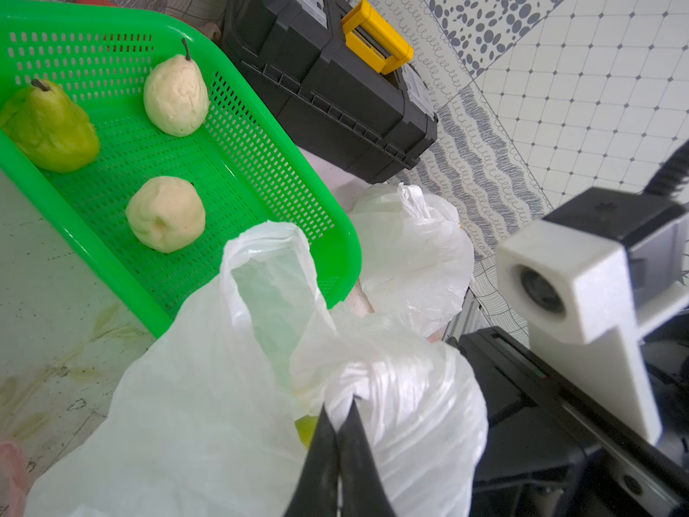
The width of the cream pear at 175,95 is 73 mm.
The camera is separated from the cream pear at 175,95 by 338 mm.
